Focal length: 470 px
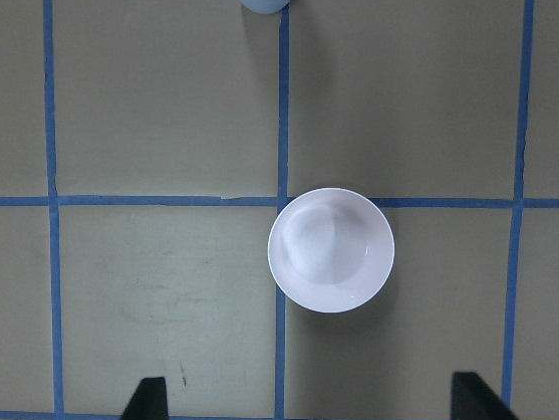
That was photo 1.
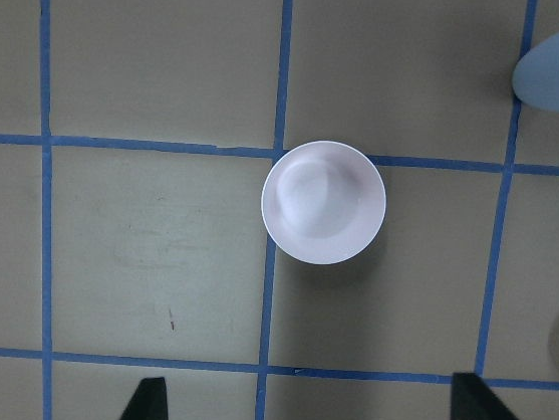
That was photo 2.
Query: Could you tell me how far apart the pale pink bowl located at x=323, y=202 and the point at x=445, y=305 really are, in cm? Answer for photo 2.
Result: 18.1
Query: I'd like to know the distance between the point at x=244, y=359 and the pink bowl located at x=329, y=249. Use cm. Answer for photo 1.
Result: 15.1
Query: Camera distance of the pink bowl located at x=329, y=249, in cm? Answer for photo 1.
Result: 48.2
